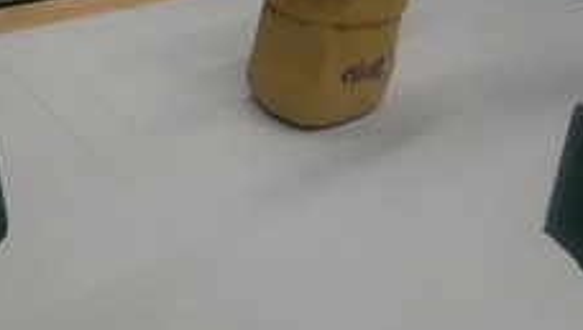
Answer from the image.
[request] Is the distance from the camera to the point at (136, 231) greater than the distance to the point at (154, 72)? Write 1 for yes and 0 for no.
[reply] 0
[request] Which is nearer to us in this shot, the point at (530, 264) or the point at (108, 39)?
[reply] the point at (530, 264)
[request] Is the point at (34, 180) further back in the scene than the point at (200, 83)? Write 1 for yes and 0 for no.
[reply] 0
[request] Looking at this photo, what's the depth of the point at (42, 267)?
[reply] 8.0 inches
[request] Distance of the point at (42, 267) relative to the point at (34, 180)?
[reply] 2.2 inches
